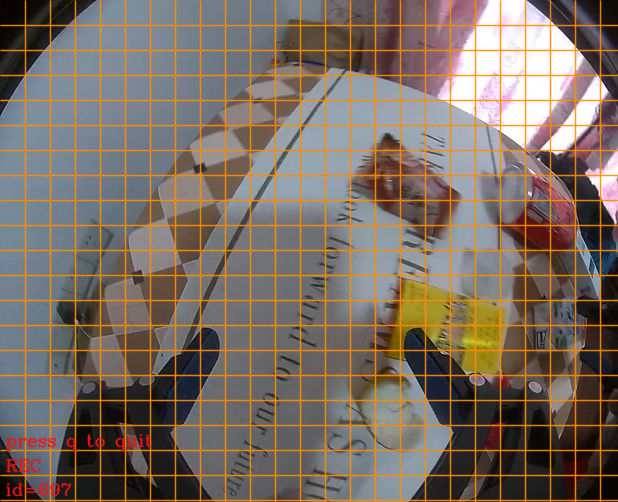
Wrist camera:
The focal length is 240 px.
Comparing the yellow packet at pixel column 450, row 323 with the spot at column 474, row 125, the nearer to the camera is the yellow packet at pixel column 450, row 323.
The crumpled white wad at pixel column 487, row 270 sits 16 cm from the camera.
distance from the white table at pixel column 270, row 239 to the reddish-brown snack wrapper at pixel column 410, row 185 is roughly 11 cm
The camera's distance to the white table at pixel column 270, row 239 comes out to 17 cm.
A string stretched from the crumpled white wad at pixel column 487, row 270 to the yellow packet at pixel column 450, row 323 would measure 7 cm.
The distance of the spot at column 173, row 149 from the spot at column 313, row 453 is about 69 cm.
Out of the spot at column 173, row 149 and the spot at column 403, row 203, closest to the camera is the spot at column 403, row 203.
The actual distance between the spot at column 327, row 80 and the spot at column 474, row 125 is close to 21 cm.
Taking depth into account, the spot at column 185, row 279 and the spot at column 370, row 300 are 14 cm apart.
